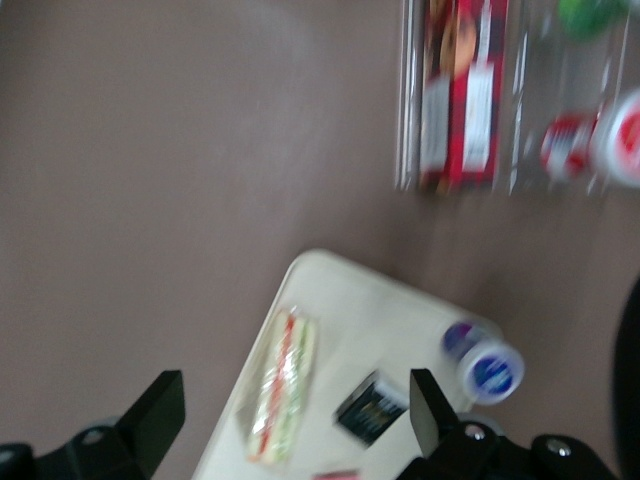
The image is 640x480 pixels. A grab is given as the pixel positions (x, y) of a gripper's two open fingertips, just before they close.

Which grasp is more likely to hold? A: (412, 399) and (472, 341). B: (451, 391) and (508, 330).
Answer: B

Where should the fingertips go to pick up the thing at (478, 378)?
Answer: [[449, 384], [510, 337]]

